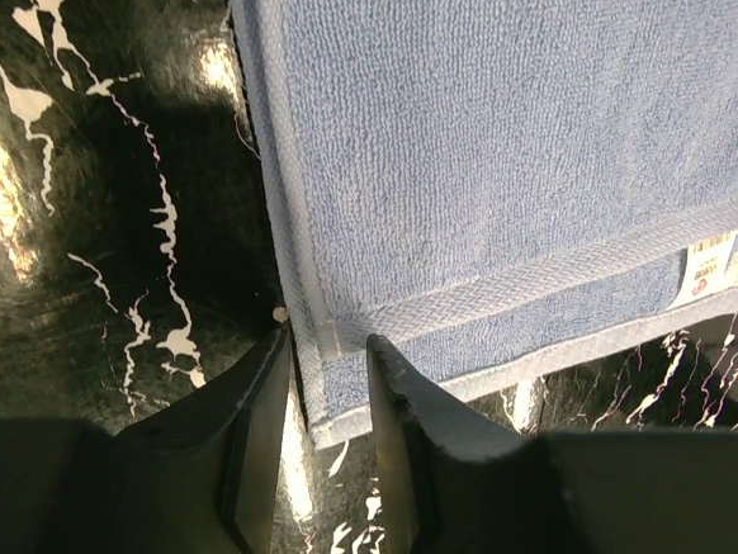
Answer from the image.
What is the depth gap between the gripper fingertips and the small white label at (708, 255), along the approach direction only in cm?
6.2 cm or so.
Left or right: where is the small white label at (708, 255) relative to the jaws?
From what I can see, right.
How far to go forward till I'm level with the towel at (500, 154) in cm?
Roughly 4.6 cm.
Left/right offset of the towel at (500, 154) with respect to the end effector in cm?
5.2 cm right, more or less.
